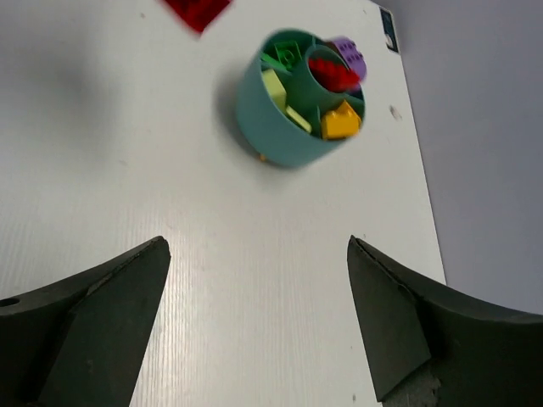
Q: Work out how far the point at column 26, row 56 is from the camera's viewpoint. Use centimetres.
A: 32.5 cm
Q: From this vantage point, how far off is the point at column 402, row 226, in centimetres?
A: 52.4 cm
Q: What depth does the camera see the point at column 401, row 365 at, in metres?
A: 0.090 m
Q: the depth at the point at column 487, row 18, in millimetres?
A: 535 mm
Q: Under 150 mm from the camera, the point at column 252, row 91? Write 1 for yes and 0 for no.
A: 0
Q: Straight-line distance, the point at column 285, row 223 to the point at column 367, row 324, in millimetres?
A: 298 mm
